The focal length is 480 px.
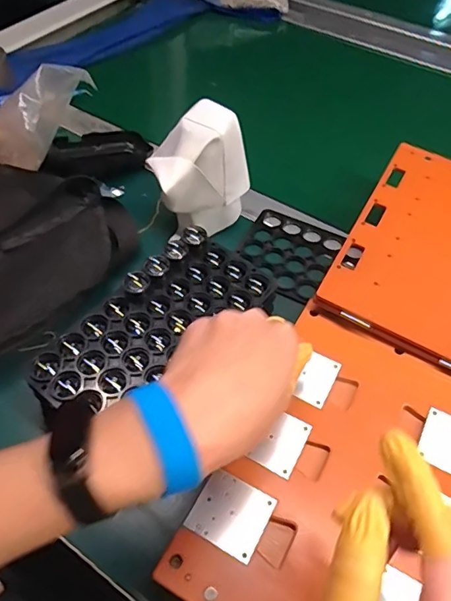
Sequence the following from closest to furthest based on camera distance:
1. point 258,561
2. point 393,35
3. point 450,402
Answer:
1. point 258,561
2. point 450,402
3. point 393,35

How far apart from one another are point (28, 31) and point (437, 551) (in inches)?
34.94

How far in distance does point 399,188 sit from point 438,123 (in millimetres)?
395

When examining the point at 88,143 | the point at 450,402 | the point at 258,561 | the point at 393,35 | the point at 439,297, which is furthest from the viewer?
the point at 393,35

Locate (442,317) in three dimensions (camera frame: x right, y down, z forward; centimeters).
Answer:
(17.8, 1.4, 39.7)

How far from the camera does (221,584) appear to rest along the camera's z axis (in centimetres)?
29.8

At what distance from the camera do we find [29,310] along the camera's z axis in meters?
0.44

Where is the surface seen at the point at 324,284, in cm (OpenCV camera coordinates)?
(8.3, -1.4, 40.8)

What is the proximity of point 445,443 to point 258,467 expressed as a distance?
139mm

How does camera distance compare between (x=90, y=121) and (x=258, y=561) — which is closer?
(x=258, y=561)

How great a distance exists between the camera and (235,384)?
0.26 meters

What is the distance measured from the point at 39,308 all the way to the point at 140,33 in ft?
1.83

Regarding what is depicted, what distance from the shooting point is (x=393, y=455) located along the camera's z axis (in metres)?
0.21

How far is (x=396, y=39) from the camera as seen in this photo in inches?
31.36

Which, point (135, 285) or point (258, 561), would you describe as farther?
point (135, 285)

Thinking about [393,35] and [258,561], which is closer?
[258,561]

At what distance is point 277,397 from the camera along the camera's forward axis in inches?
11.03

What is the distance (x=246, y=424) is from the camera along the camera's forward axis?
257 millimetres

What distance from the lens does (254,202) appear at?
1.814 ft

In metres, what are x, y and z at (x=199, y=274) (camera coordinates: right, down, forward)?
(-0.023, -0.023, 0.418)

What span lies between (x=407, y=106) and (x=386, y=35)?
127mm

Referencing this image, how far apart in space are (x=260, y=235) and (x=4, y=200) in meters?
0.26

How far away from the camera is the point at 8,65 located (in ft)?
2.23
